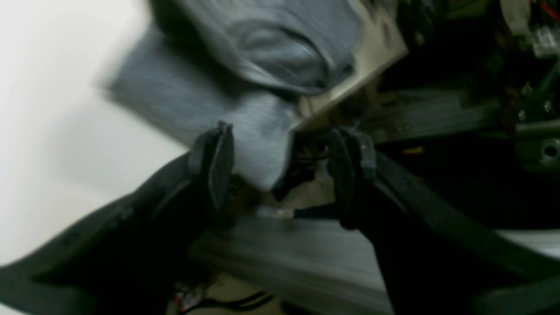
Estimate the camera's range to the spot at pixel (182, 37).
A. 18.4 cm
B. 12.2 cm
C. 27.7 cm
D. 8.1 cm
A
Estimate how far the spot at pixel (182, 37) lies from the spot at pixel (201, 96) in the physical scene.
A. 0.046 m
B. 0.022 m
A
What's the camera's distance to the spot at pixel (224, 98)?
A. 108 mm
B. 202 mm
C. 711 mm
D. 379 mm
B
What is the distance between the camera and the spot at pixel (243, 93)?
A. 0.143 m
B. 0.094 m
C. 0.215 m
C
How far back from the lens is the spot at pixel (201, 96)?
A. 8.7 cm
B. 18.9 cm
B
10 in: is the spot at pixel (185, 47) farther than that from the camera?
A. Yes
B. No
B
